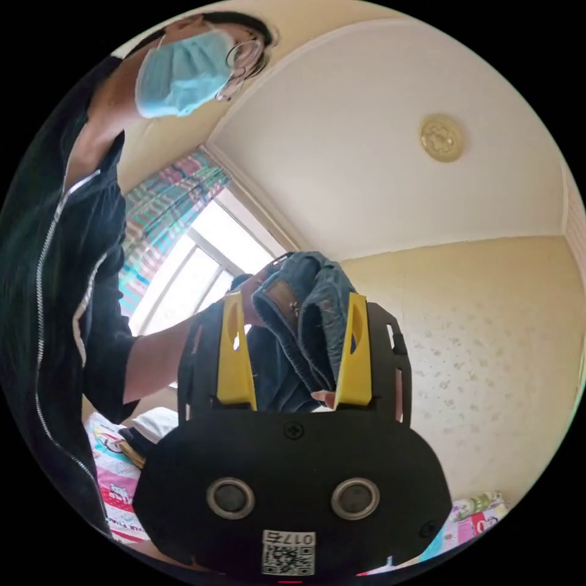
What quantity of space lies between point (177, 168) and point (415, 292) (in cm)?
284.1

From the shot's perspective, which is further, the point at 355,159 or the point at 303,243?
the point at 303,243

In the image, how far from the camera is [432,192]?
122.6cm

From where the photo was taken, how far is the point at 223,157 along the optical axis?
1568 mm

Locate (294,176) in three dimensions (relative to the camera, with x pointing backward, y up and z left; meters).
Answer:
(-1.710, 1.425, -0.007)

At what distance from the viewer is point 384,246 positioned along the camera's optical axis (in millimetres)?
2130

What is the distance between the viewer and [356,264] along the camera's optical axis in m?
2.41

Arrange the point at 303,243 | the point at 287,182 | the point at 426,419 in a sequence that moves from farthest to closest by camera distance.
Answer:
the point at 303,243, the point at 287,182, the point at 426,419

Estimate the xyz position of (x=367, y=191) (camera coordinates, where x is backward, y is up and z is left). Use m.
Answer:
(-1.580, 1.188, -0.812)

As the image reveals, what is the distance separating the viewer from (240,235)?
7.116 feet

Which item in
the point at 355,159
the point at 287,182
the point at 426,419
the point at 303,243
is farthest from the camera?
the point at 303,243

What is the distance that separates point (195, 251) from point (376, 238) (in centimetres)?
226.6

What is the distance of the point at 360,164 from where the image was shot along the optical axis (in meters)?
1.34

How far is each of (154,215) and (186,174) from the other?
620 millimetres

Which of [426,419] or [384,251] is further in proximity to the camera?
[384,251]

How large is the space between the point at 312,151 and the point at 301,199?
647mm

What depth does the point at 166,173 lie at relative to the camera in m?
1.12

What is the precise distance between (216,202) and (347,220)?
5.621 ft

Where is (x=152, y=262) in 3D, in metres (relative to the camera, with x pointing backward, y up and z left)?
(-1.108, 0.301, 1.168)

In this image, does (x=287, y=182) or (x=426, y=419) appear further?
(x=287, y=182)

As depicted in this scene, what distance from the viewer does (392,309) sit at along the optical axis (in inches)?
66.68

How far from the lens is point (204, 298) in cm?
174.4

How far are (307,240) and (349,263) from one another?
2.434 feet
